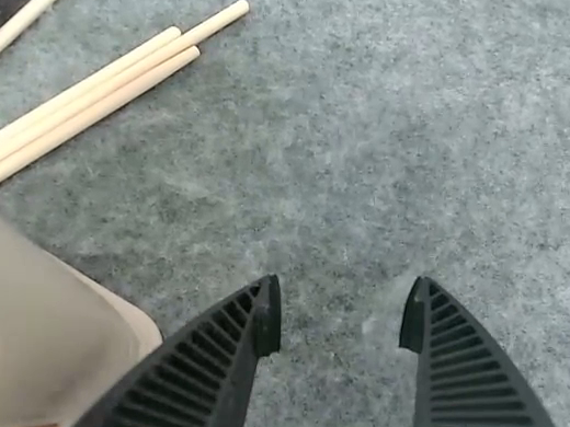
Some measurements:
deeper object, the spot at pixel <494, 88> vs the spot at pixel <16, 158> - the spot at pixel <494, 88>
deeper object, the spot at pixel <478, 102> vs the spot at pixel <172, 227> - the spot at pixel <478, 102>
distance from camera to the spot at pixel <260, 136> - 7.7 inches
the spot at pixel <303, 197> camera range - 7.4 inches
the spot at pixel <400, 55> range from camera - 8.4 inches
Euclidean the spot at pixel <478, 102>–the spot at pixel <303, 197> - 3.5 inches
